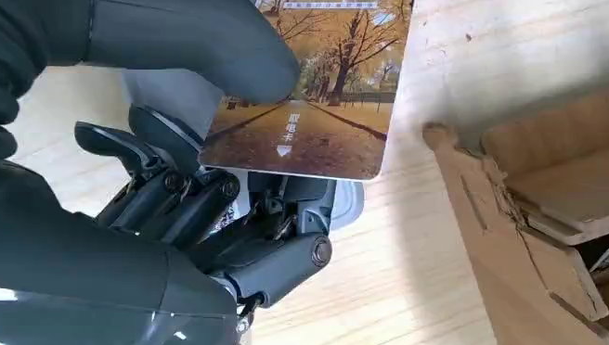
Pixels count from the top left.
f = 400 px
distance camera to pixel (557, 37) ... 7.7 inches
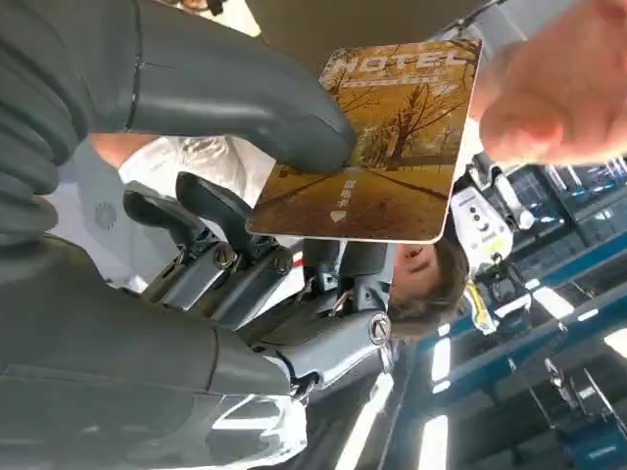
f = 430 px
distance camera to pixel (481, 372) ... 151.7 inches
